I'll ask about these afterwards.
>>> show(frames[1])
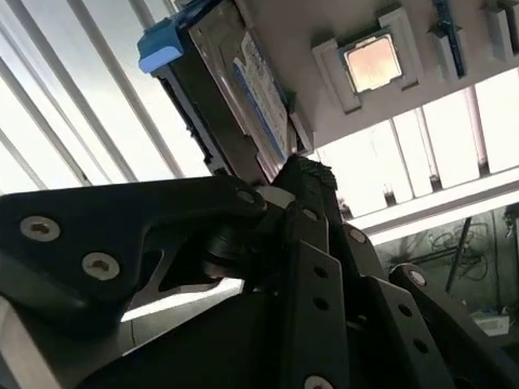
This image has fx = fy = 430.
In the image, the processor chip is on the right.
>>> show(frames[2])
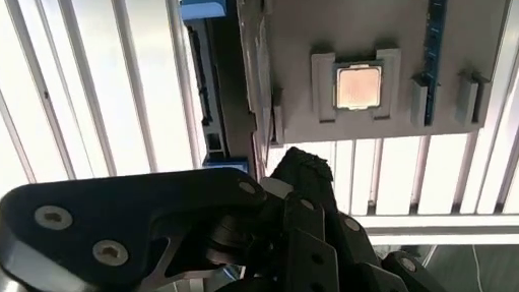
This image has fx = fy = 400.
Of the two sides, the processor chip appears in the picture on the right.
